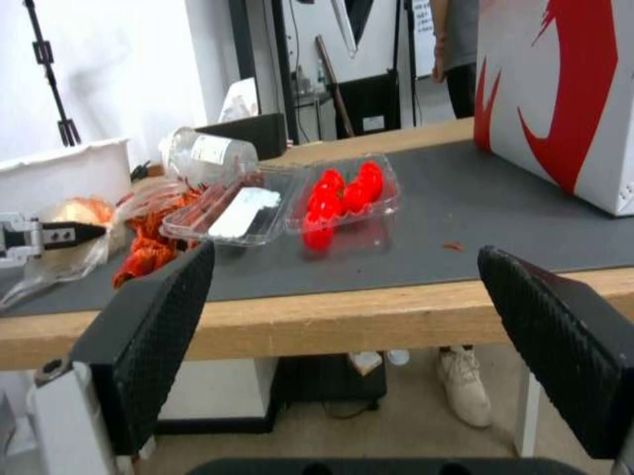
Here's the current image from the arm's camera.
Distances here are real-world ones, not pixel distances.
Point (290,408) and point (295,404) sit about 0.022 metres from each other.
From where the picture was taken, point (146,372) is about 0.073 metres away.
The camera sees point (489,185) at a depth of 0.396 metres.
Measured from the camera, point (618,129) is 0.250 metres away.
Point (428,301) sits 0.249 metres from the camera.
The scene depth at point (520,228) is 0.299 metres.
Point (520,228) lies at a distance from point (489,185) of about 0.108 metres.
The distance from the camera to point (295,404) is 1.206 metres.
